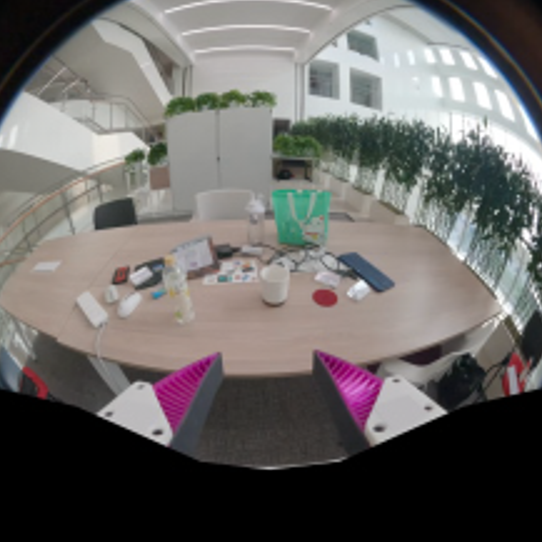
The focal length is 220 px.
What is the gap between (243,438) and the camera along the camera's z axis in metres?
0.989

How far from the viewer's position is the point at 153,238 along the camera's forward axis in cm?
113.1

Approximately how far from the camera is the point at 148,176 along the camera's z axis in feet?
9.626

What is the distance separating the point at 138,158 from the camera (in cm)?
272.1

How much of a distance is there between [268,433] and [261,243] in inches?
42.92

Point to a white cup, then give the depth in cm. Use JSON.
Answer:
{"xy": [275, 285], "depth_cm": 66.2}

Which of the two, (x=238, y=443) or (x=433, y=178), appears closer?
(x=238, y=443)

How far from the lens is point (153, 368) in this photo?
488mm

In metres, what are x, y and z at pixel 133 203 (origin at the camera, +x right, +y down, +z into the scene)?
(-1.228, -0.604, 1.605)

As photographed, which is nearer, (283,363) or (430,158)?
(283,363)

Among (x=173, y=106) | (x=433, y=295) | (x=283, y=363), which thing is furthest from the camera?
(x=173, y=106)

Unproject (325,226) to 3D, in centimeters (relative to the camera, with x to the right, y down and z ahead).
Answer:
(26.1, -21.4, 100.2)

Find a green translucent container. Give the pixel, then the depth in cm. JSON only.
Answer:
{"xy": [295, 218], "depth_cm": 98.4}

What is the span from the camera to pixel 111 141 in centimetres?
324.7

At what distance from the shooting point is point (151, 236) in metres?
1.159

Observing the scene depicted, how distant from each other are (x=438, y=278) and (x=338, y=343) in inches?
28.50

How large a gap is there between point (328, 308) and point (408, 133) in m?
3.093

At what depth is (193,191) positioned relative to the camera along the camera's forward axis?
125.21 inches

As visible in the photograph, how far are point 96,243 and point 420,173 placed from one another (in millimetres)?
3686
